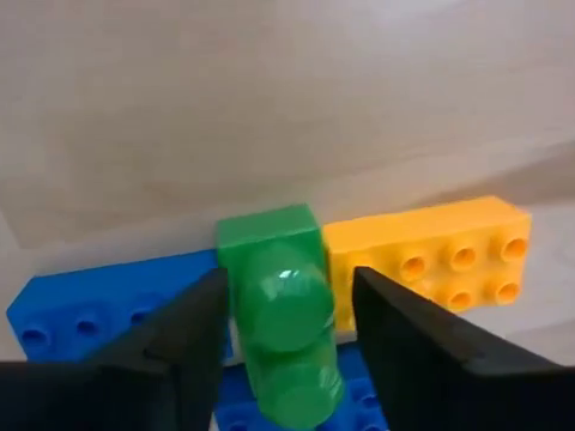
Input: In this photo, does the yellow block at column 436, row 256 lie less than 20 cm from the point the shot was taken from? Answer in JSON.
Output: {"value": true}
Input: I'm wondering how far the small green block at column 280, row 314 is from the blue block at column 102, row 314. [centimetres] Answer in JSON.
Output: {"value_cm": 5.2}
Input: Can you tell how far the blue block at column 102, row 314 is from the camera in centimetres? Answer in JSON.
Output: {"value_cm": 10.5}
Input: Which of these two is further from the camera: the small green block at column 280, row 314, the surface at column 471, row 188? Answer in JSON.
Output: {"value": "surface at column 471, row 188"}
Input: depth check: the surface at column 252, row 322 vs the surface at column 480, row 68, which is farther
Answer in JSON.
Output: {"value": "surface at column 480, row 68"}
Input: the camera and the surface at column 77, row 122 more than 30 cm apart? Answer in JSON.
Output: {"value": false}
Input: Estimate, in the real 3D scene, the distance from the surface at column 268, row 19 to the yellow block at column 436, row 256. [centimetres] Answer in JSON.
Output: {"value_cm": 8.3}
